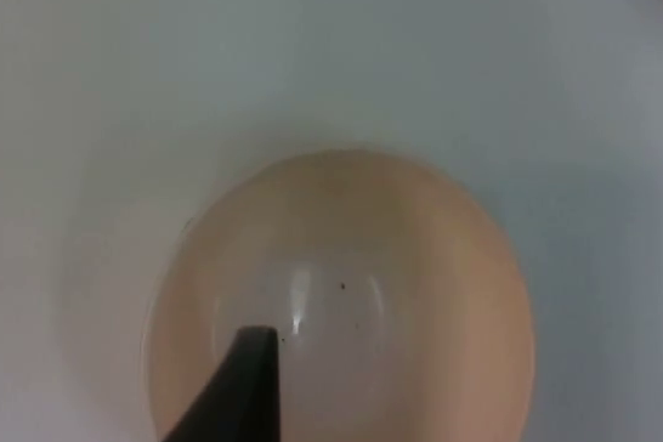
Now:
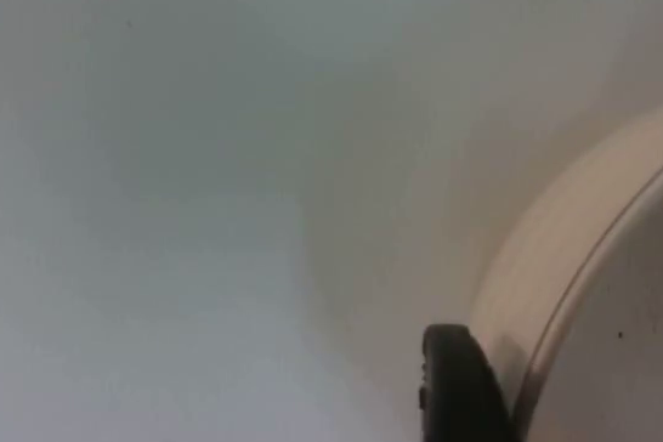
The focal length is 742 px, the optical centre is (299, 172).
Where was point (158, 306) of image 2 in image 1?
[11, 403]
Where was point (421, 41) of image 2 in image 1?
[110, 206]
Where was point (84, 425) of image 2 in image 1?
out of view
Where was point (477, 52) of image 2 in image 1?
[144, 200]
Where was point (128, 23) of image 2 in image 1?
out of view
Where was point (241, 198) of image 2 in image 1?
[39, 325]
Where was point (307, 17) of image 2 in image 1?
[42, 217]
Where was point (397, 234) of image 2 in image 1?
[138, 311]
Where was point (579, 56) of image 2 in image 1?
[201, 182]
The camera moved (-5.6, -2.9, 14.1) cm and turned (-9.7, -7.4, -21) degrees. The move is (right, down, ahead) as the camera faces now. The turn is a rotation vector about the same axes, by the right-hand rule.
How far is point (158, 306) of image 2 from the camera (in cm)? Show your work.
Match in image 1: (11, 403)
Lens distortion: small
With the camera's turn undone = (11, 403) rotated by (9.7, 7.4, 21) degrees = (84, 174)
Parallax in y = 174 - 306 = -132 px
Pixels from centre = 174 - 172 = 2 px
Depth = (focal length * move down - pixels from centre * move ahead) / parallax = (742 * (-2.9) - 2 * 14.1) / (-132) = (-2151.8 - 28.2) / (-132) = -2180 / (-132) = 16.5 cm
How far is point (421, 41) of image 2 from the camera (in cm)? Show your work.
Match in image 1: (110, 206)
Lens distortion: small
With the camera's turn undone = (110, 206) rotated by (9.7, 7.4, 21) degrees = (229, 31)
Parallax in x = 229 - 421 = -192 px
Pixels from centre = 229 - 299 = -70 px
Depth = (focal length * move right - pixels from centre * move ahead) / parallax = (742 * (-5.6) - (-70) * 14.1) / (-192) = (-4155.2 - (-987)) / (-192) = -3168.2 / (-192) = 16.5 cm
